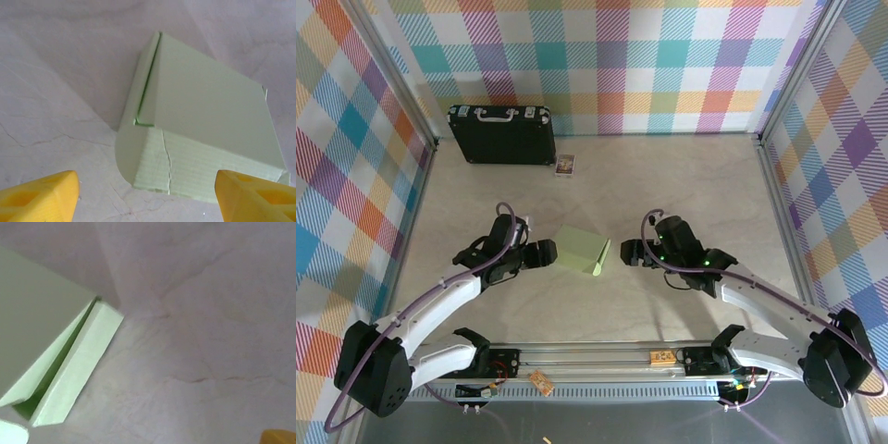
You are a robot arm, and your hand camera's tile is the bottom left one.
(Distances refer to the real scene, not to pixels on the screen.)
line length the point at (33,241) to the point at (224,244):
0.192 m
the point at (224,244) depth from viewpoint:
0.233 m
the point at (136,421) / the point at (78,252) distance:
0.162 m
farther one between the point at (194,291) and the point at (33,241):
the point at (33,241)
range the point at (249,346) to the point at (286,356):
0.023 m
